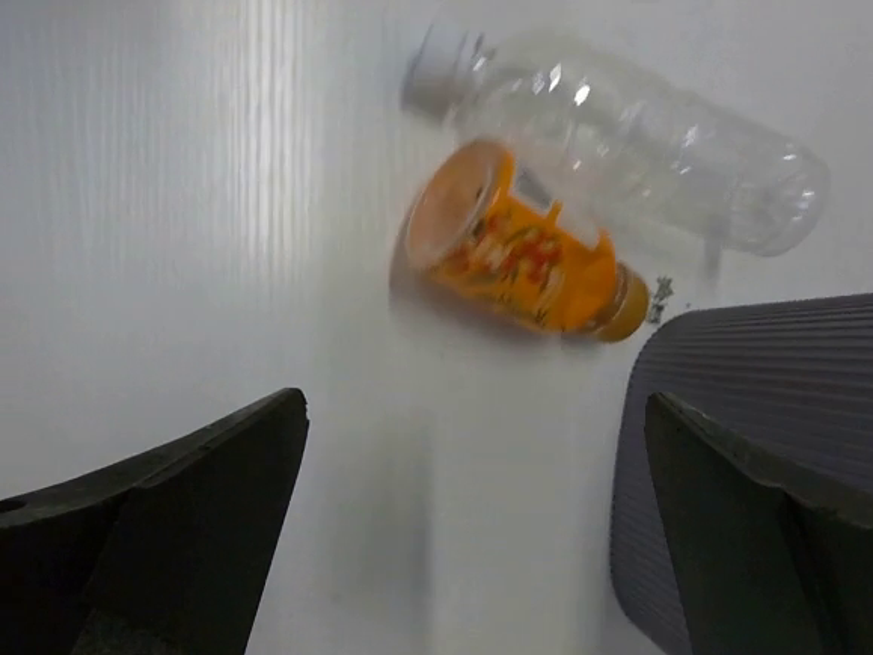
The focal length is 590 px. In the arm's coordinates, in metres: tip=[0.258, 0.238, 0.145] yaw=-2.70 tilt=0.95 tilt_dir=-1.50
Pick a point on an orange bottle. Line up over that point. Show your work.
Orange bottle: pixel (490, 234)
Where the gripper would land: (350, 366)
Error right in the picture ≈ 0.040 m
Error up in the picture ≈ 0.054 m
Picture right, in the arm's axes = (cos(yaw), sin(yaw)) = (cos(-2.70), sin(-2.70)) = (-0.904, -0.427)
Picture up, in the arm's axes = (-sin(yaw), cos(yaw)) = (0.427, -0.904)
Move = error right × picture right + error up × picture up = 0.040 × (-0.904, -0.427) + 0.054 × (0.427, -0.904) = (-0.013, -0.066) m
Goal = tip + move = (0.258, 0.238) + (-0.013, -0.066) = (0.245, 0.172) m
Length of the move = √((-0.013)² + (-0.066)²) = 0.067 m
Lined up to begin with (within 0.02 m)? 0.067 ≥ 0.02, so no
